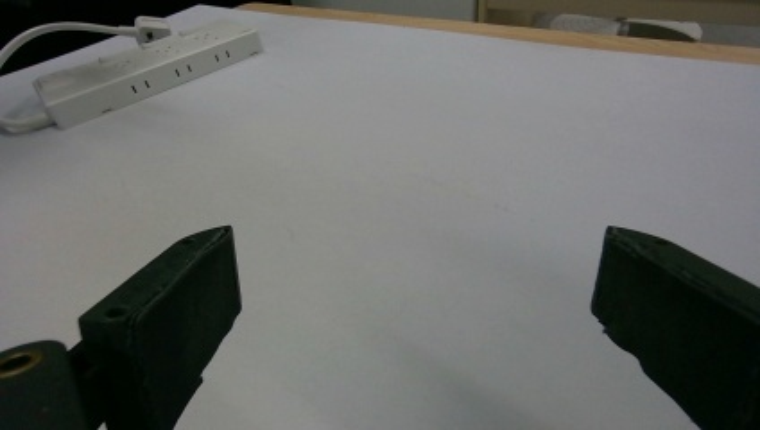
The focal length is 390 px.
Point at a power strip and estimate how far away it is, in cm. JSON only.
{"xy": [83, 92], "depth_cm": 35.1}
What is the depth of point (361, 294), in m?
0.183
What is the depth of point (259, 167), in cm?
27.1
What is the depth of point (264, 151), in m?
0.286
